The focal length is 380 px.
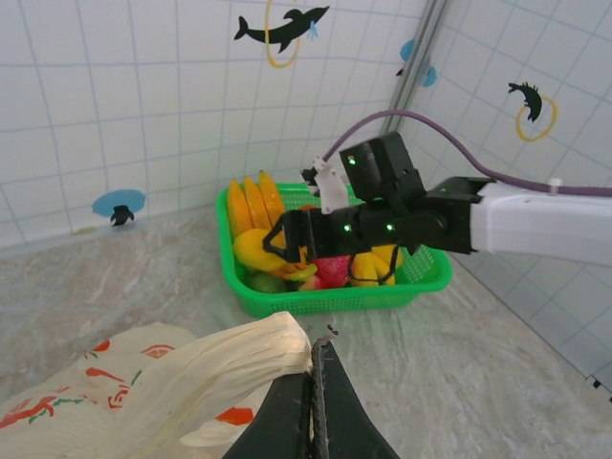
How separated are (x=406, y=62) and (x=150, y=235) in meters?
0.657

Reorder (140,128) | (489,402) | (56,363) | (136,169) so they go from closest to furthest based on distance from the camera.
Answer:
(56,363) < (489,402) < (140,128) < (136,169)

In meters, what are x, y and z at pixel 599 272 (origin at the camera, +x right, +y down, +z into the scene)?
(0.516, 0.071, 0.650)

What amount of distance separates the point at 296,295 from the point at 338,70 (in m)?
0.484

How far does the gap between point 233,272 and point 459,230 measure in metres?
0.304

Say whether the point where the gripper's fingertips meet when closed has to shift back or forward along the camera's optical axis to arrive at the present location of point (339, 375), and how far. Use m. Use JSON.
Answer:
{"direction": "back", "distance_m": 0.022}

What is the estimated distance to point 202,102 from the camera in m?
0.640

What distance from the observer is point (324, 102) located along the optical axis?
0.787 m

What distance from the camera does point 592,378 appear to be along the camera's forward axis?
658 mm

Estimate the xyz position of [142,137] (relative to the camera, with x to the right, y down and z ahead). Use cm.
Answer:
(-27.1, -15.7, 62.0)

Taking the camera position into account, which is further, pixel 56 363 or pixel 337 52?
pixel 337 52

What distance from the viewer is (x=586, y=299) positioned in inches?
26.59

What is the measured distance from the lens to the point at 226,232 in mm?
577

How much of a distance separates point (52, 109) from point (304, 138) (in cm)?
46.8

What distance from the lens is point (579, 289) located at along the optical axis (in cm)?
68.2

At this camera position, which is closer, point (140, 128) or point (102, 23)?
point (102, 23)

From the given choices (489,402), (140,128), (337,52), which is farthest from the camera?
(337,52)

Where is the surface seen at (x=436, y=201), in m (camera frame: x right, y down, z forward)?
(0.128, -0.029, 0.365)

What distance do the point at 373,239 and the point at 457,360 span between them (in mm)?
310

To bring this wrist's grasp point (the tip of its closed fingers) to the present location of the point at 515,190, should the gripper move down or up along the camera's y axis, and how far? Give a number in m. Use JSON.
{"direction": "up", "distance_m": 0.070}

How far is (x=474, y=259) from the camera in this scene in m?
0.847

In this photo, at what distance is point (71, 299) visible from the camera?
0.547 metres

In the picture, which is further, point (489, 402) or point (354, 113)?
point (354, 113)

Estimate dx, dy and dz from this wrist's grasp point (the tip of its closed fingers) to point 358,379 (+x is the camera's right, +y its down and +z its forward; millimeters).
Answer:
(76, 183, 451)

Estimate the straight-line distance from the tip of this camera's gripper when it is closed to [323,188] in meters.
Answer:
0.415

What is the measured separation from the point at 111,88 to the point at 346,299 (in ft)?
1.543

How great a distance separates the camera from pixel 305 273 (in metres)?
0.574
